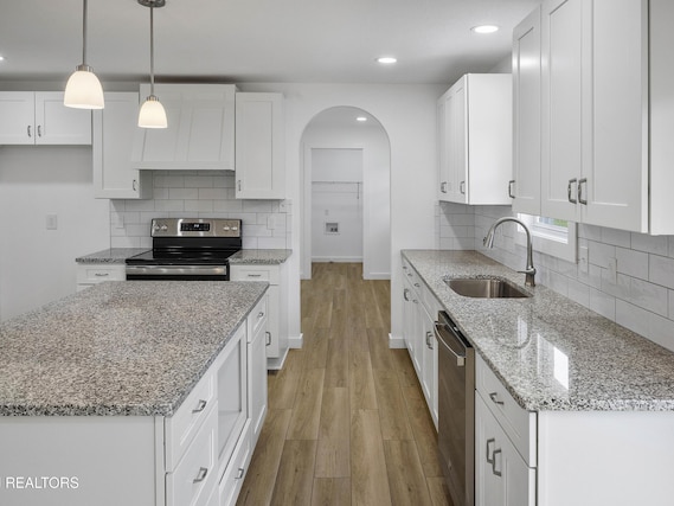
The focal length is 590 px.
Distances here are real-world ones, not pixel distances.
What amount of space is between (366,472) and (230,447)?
0.84 meters

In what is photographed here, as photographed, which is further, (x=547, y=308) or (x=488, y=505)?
(x=547, y=308)

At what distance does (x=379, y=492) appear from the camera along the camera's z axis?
8.88ft

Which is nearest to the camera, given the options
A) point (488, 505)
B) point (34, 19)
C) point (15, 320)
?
point (488, 505)

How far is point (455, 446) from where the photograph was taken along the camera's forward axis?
236 centimetres

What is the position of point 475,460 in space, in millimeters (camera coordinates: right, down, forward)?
(495, 740, 2093)

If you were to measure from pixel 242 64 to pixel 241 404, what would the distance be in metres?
2.62

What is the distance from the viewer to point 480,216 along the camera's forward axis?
15.6 feet

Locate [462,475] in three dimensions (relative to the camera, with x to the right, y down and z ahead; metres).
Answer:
(0.47, 0.84, 2.22)

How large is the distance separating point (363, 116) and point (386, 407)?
196 inches

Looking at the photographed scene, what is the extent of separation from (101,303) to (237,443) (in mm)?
874

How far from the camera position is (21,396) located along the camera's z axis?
1471 mm

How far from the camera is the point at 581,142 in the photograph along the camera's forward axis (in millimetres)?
1911

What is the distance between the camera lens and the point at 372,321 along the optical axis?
20.8 ft

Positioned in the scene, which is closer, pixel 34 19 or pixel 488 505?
pixel 488 505

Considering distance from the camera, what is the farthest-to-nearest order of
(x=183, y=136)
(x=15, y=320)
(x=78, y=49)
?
(x=183, y=136), (x=78, y=49), (x=15, y=320)

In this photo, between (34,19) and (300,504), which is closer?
(300,504)

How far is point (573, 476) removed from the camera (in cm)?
149

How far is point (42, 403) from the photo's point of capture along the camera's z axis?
143 cm

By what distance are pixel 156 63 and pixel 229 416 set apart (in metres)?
2.80

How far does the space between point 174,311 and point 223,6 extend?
1581 mm

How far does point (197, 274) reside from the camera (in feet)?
14.4

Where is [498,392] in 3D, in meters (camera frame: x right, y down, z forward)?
(0.49, 0.43, 1.80)
